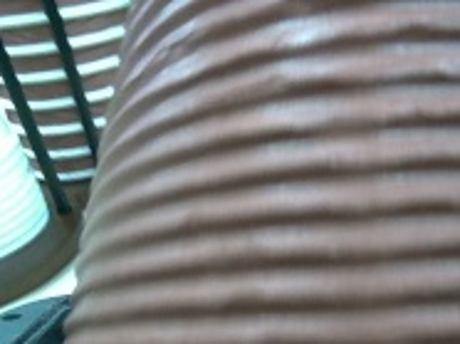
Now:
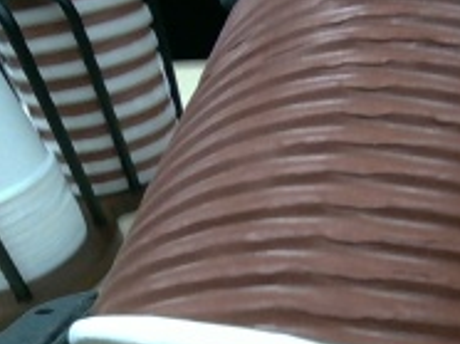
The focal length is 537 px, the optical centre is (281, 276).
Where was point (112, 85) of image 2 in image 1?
[85, 70]
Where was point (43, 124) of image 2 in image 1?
[8, 105]
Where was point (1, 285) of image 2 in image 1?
out of view
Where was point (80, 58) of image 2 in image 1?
[51, 38]
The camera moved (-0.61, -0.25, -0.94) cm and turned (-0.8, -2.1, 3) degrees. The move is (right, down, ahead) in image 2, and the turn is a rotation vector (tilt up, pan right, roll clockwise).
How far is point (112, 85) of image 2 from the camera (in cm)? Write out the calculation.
In image 1: (85, 70)
Lens distortion: small
Corrected for the turn = (85, 70) rotated by (0.8, 2.1, -3) degrees = (95, 74)
Disparity in x = 95 - 112 = -17 px
Pixels from centre = 95 - 281 = -186 px
Depth = (focal length · move right - pixels from centre · move ahead) / disparity = (537 · (-0.61) - (-186) · (-0.94)) / (-17) = (-327.57 - 174.84) / (-17) = -502.41 / (-17) = 29.6 cm
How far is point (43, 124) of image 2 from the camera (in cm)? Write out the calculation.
In image 1: (8, 105)
Lens distortion: small
Corrected for the turn = (8, 105) rotated by (0.8, 2.1, -3) degrees = (23, 114)
Disparity in x = 23 - 43 = -20 px
Pixels from centre = 23 - 281 = -258 px
Depth = (focal length · move right - pixels from centre · move ahead) / disparity = (537 · (-0.61) - (-258) · (-0.94)) / (-20) = (-327.57 - 242.52) / (-20) = -570.09 / (-20) = 28.5 cm
